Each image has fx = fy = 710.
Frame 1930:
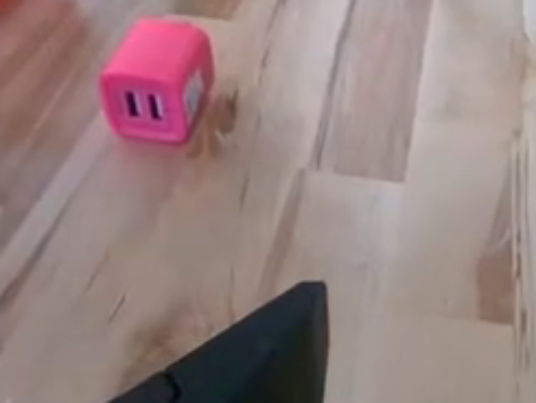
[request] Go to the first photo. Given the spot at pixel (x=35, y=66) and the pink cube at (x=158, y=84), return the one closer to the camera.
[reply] the pink cube at (x=158, y=84)
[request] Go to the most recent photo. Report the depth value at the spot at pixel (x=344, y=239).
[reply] approximately 26.5 centimetres
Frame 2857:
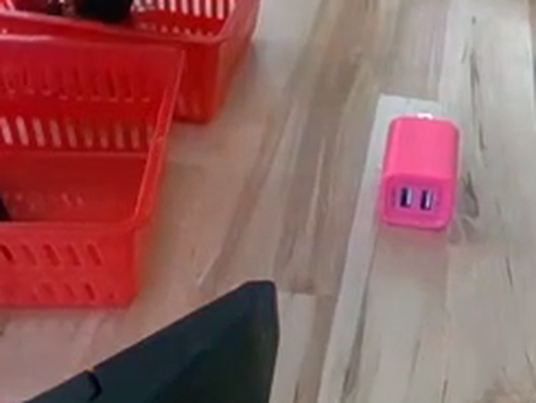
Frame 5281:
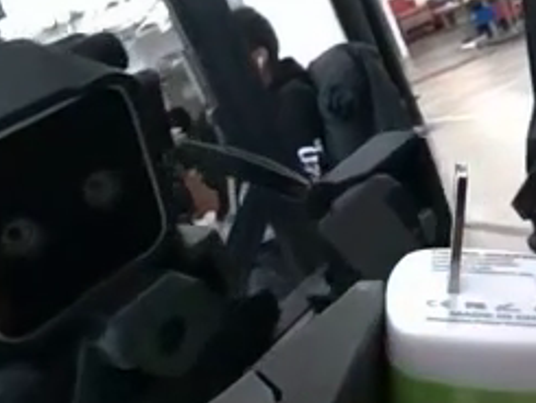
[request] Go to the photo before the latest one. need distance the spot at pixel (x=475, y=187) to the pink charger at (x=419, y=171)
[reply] approximately 5.3 centimetres
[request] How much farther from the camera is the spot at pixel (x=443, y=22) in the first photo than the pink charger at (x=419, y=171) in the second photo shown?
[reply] 7.6 centimetres
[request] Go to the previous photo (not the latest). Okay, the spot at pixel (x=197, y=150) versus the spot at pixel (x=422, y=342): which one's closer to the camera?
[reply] the spot at pixel (x=422, y=342)
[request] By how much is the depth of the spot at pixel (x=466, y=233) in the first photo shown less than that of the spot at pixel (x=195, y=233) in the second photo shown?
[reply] 5.8 centimetres
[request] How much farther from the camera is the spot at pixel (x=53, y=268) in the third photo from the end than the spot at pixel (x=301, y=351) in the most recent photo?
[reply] 18.1 centimetres
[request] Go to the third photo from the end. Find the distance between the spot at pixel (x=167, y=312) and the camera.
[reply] approximately 24.6 centimetres
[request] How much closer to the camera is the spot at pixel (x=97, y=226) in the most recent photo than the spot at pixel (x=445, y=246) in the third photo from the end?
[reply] 10.7 centimetres
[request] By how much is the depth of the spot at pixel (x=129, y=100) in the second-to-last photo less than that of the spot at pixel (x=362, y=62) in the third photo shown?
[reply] 165.6 centimetres
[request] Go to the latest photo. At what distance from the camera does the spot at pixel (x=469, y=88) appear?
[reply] approximately 451.3 centimetres
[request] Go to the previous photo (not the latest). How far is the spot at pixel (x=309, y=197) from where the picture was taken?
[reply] approximately 33.6 centimetres
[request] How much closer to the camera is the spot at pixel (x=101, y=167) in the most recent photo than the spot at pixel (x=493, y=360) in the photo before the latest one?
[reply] 11.4 centimetres
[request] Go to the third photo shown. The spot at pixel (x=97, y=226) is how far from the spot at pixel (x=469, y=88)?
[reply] approximately 462.5 centimetres
